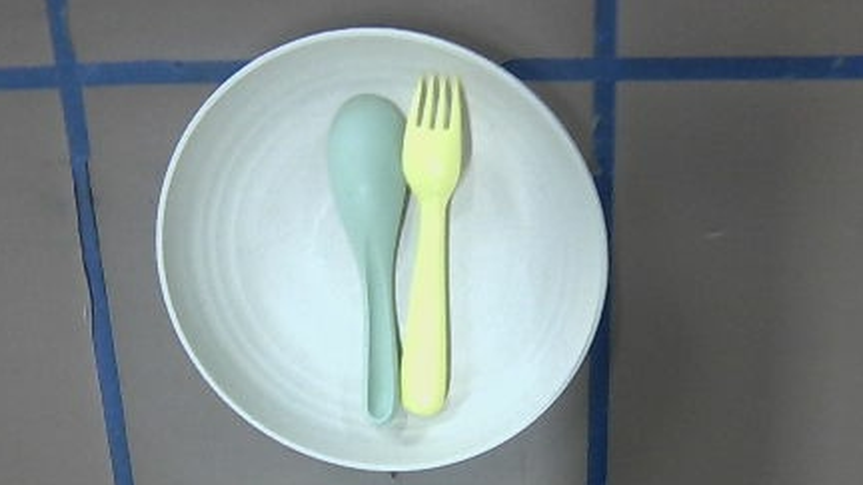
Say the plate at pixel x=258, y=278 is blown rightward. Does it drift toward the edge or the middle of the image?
the middle
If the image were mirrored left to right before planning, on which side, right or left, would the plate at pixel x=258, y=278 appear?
right
